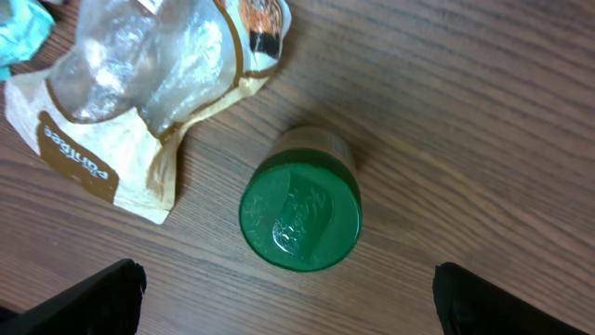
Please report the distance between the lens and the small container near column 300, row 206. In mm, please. Around 155 mm
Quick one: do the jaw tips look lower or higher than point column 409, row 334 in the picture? Higher
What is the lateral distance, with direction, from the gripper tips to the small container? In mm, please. Right 3 mm
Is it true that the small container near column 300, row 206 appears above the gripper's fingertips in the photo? Yes
